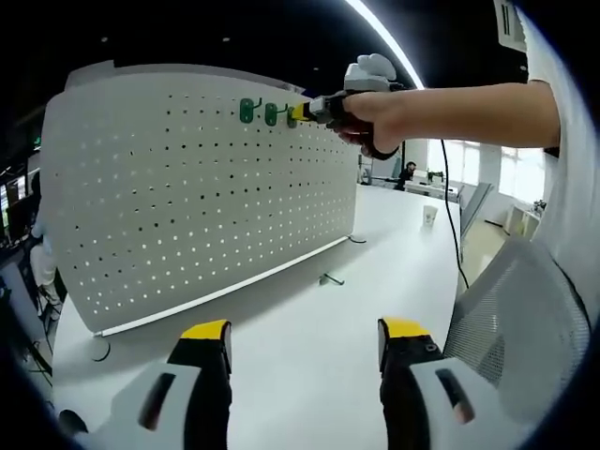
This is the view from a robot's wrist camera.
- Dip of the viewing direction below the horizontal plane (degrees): 19
